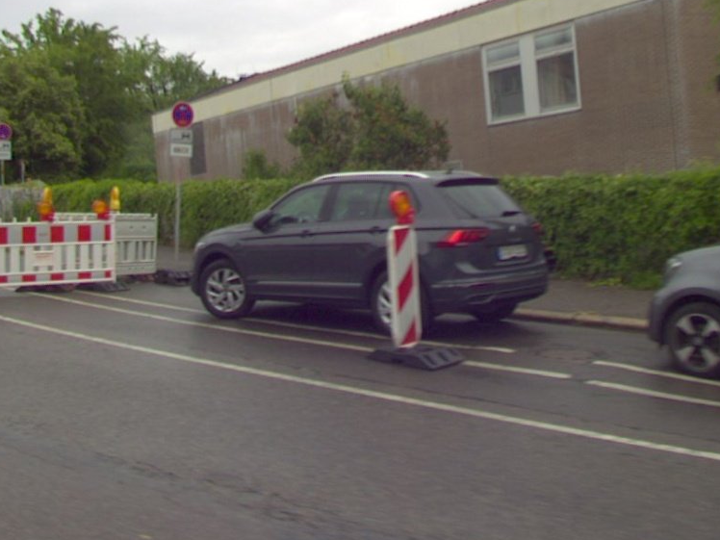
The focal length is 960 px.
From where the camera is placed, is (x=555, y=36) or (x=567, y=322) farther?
(x=555, y=36)

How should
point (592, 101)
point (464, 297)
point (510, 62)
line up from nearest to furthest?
point (464, 297) → point (592, 101) → point (510, 62)

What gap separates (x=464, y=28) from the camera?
25.9m

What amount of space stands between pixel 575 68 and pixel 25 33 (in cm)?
5290

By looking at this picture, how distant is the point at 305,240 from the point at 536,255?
8.00 feet

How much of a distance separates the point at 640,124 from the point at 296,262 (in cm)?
1359

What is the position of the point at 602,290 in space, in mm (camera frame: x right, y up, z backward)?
(2991, -225, -12044)

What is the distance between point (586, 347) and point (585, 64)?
11.7 metres

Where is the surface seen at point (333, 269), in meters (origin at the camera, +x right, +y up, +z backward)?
(-0.28, 0.01, -10.06)

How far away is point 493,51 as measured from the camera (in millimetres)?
25257

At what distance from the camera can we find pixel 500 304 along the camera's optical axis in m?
9.67

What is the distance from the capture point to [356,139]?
1618 centimetres

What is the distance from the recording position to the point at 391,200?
8.50 meters

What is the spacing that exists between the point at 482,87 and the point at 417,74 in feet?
8.77

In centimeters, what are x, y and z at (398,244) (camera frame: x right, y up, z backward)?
(33, 22, -834)

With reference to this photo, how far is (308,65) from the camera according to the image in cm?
3691

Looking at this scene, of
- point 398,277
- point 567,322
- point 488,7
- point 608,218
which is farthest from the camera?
point 488,7

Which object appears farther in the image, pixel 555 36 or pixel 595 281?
pixel 555 36

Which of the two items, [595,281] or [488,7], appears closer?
[595,281]

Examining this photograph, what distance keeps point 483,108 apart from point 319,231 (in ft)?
53.7

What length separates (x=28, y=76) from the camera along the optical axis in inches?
2007

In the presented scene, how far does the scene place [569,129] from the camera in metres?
23.5

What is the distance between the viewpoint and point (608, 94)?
2239 cm
